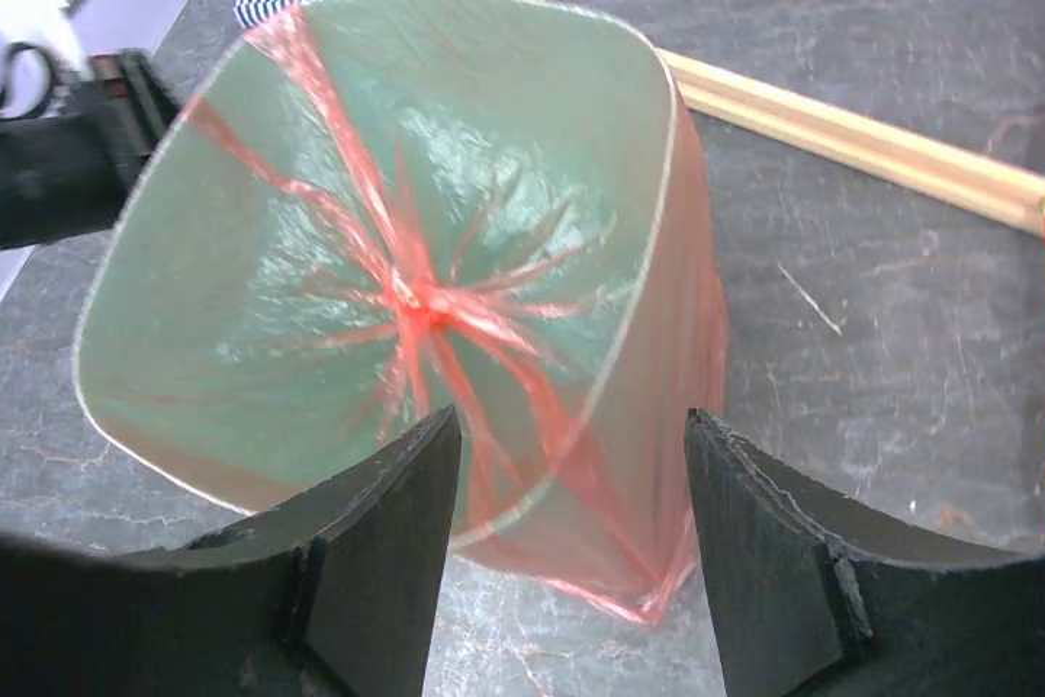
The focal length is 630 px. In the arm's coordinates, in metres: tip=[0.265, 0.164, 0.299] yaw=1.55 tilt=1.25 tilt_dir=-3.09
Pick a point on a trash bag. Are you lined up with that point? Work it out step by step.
Trash bag: pixel (415, 235)
Going straight down, the gripper lands at: (664, 526)
Error right in the image: about -0.096 m
Error up in the image: about 0.118 m
Image right, in the arm's axes = (cos(yaw), sin(yaw)) = (cos(1.55), sin(1.55)) = (0.021, 1.000)
Image up, in the arm's axes = (-sin(yaw), cos(yaw)) = (-1.000, 0.021)
Move = error right * image right + error up * image up = -0.096 * (0.021, 1.000) + 0.118 * (-1.000, 0.021) = (-0.120, -0.094) m
Target = tip + move = (0.265, 0.164) + (-0.120, -0.094) = (0.145, 0.070) m
Length of the move = sqrt((-0.120)^2 + (-0.094)^2) = 0.152 m
Lined up (within 0.02 m)? 0.152 >= 0.02, so no
